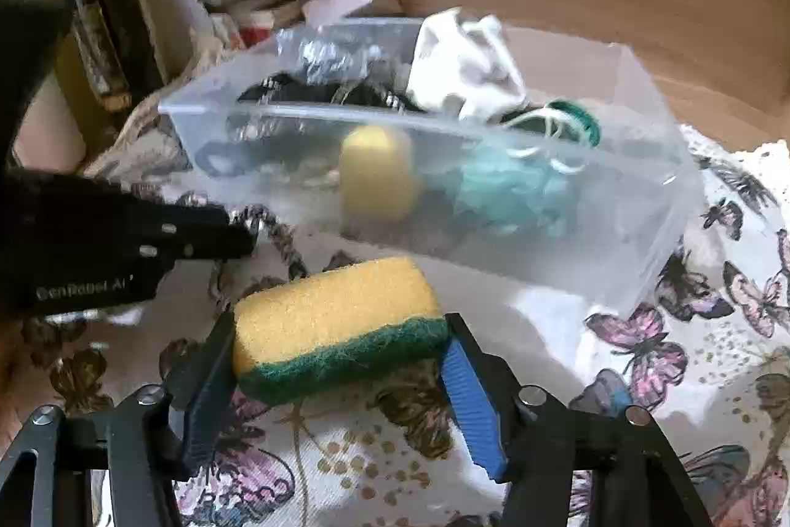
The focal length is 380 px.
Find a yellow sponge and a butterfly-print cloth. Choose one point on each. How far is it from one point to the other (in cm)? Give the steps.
Yellow sponge: at (357, 321), depth ~ 10.0 cm
Butterfly-print cloth: at (350, 502), depth ~ 9.9 cm
Offset across the image ~ 6.3 cm
Depth offset = 10.0 - 9.9 = 0.1 cm
Straight-line distance = sqrt(offset across the image**2 + depth offset**2) = sqrt(6.3**2 + 0.1**2) = 6.3 cm
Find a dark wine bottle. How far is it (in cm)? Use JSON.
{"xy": [111, 27], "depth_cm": 26.8}
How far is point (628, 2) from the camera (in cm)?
21.9
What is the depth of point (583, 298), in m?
0.141
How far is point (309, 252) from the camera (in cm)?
18.5
